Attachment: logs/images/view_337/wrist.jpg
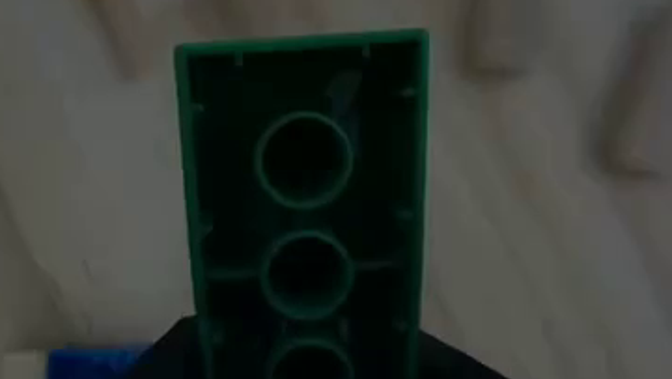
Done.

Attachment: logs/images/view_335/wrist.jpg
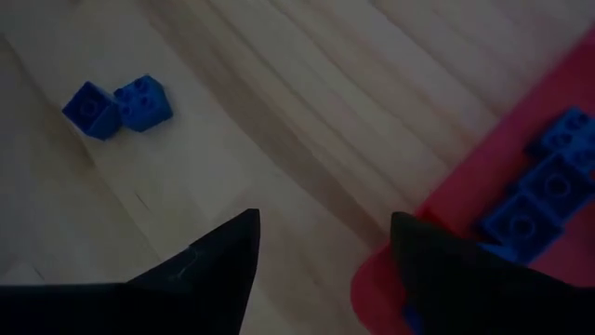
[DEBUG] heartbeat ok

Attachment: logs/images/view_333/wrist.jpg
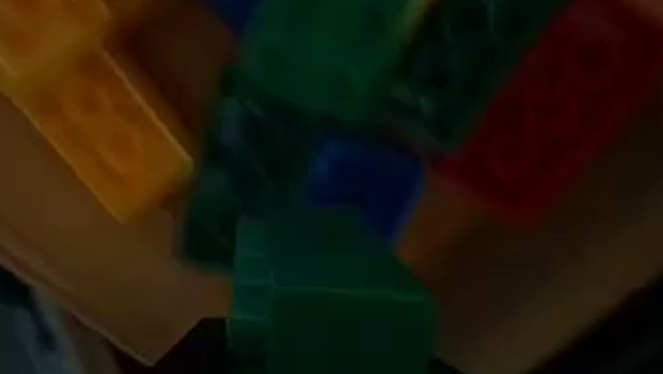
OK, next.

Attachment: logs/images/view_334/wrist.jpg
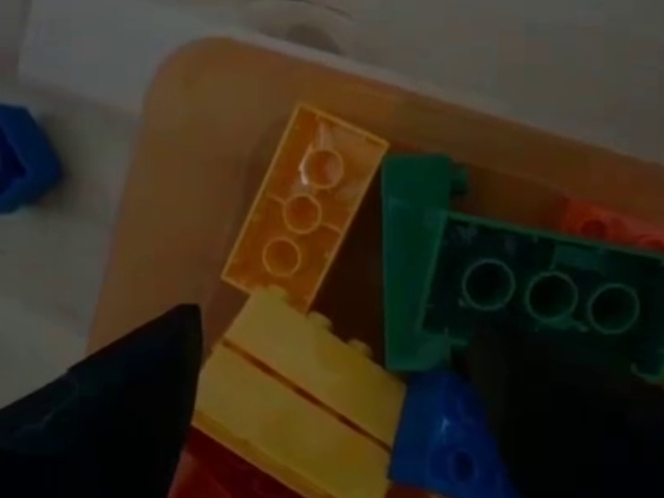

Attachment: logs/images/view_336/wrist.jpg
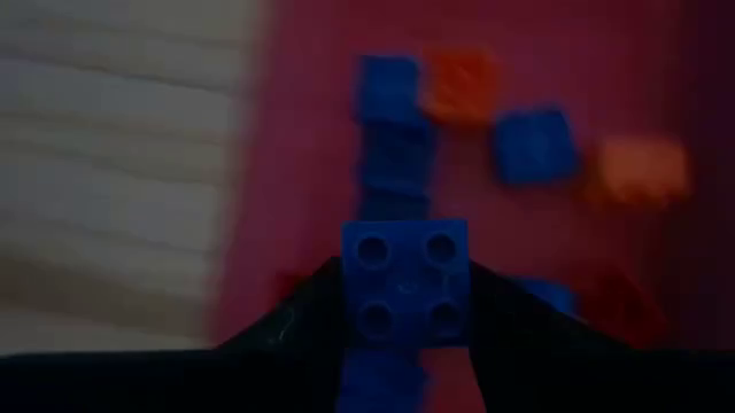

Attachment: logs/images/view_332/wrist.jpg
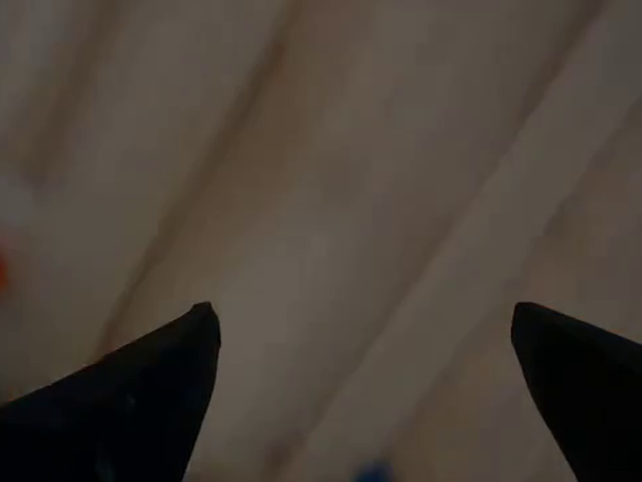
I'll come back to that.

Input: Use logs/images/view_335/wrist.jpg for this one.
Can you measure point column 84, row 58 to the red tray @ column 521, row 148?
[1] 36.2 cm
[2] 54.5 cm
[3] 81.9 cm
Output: [1]
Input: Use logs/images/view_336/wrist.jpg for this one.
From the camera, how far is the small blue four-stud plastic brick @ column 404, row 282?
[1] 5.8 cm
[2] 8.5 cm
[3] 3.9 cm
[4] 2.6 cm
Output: [2]
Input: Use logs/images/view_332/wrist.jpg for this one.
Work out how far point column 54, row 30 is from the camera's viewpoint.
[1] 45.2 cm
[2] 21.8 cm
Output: [2]
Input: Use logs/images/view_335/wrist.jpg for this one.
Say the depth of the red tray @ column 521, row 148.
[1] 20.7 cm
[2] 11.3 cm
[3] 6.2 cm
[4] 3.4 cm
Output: [1]
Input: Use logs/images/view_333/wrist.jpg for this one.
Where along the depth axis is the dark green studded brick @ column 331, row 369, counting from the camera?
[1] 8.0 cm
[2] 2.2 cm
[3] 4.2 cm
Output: [1]
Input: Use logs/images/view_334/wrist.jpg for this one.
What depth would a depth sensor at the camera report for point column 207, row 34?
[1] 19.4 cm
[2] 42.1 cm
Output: [1]
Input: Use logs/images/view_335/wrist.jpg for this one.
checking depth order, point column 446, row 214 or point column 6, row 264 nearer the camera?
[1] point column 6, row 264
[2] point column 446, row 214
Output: [2]
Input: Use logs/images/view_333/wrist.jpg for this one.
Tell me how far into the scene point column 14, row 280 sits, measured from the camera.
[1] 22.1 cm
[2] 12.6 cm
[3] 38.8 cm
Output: [1]
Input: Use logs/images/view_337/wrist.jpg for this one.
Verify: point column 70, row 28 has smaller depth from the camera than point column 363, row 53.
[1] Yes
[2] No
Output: [2]
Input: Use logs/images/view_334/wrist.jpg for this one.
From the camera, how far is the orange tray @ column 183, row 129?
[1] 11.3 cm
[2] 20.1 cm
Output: [2]
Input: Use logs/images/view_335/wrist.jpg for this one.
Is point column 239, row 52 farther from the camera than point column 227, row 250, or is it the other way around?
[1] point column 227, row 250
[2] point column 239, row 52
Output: [2]
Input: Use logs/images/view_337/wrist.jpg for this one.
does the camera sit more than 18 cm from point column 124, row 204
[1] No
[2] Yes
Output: [2]
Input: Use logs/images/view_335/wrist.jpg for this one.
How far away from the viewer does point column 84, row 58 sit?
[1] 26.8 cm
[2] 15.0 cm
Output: [1]
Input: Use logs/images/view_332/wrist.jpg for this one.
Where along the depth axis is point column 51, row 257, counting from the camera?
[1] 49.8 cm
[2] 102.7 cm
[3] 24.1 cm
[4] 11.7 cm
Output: [3]
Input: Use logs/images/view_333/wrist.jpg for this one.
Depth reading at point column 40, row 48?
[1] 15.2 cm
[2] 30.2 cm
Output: [1]
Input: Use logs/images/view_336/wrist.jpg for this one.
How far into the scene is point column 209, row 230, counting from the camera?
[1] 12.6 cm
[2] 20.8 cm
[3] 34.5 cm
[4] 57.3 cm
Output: [2]
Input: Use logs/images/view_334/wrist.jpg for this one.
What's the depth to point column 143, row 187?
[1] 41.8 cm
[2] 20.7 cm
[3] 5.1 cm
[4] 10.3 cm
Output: [2]
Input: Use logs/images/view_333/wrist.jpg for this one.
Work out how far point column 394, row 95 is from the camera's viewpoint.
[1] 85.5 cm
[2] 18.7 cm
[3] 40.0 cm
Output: [2]
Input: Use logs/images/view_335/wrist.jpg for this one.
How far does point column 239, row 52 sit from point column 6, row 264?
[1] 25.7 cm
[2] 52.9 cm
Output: [1]
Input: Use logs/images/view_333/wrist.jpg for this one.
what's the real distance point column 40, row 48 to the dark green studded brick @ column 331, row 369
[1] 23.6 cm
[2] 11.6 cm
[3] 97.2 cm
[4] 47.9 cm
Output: [2]
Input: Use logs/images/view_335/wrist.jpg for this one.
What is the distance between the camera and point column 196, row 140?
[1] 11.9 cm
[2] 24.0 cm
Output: [2]
